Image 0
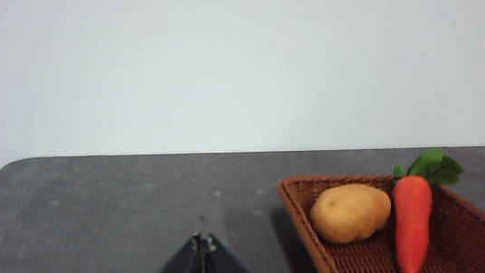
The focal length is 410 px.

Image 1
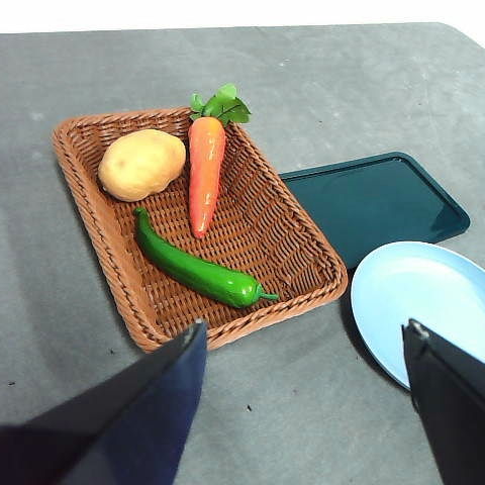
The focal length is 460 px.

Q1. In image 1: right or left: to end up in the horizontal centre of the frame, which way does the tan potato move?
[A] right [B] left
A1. [A] right

